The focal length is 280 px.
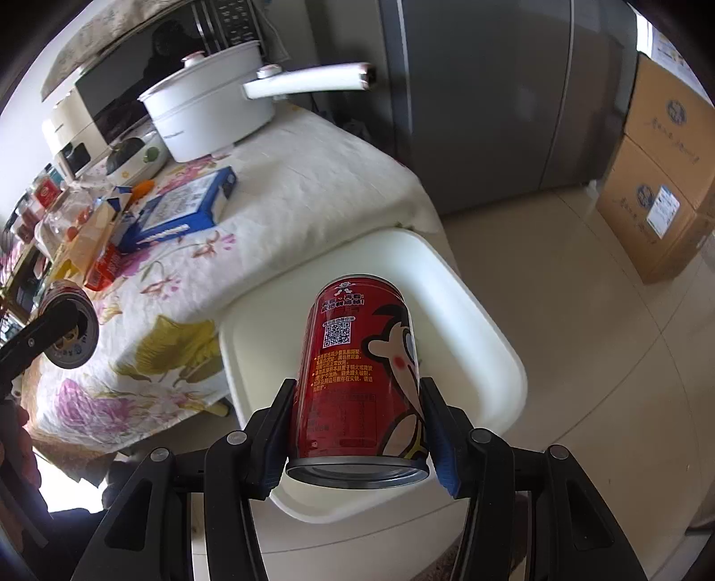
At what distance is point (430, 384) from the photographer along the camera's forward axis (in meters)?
0.102

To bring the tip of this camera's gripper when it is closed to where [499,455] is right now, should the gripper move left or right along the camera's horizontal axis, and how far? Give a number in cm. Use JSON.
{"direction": "right", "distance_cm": 3.9}

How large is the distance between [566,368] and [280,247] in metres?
0.532

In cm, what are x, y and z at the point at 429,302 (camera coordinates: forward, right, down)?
(29.5, 7.7, -1.3)

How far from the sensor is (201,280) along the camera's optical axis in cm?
21.2

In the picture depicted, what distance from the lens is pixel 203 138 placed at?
322 mm

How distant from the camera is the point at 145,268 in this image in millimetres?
243

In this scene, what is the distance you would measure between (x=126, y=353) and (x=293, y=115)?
1.494ft

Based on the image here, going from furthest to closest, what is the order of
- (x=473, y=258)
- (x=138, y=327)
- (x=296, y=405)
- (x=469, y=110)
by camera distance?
(x=473, y=258) > (x=469, y=110) > (x=138, y=327) > (x=296, y=405)

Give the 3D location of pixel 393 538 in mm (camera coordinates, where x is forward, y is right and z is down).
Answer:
(339, 56, 367)

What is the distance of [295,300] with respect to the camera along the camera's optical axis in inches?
11.11

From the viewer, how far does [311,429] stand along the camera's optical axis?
0.261 feet

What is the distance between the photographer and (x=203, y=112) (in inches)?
11.18

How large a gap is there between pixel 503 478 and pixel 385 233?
0.780ft

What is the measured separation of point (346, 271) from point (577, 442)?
1.669 feet

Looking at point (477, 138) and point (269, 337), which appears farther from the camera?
point (477, 138)

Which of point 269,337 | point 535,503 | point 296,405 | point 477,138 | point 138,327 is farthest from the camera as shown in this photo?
point 477,138

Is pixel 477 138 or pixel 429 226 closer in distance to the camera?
pixel 429 226

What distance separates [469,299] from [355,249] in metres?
0.118

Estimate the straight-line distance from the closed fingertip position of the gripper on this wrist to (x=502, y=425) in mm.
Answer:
123

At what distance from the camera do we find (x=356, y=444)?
0.073m

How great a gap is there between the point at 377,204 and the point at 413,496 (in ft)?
1.373

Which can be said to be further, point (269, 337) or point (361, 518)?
point (361, 518)

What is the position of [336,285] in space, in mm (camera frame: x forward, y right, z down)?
(123, -10, -13)

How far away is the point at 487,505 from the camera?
1.87 inches

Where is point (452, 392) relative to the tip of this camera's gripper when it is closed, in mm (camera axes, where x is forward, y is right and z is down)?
(108, 85, 35)

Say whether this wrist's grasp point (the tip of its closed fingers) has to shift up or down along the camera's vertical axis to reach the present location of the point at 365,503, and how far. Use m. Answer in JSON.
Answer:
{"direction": "down", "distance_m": 0.095}
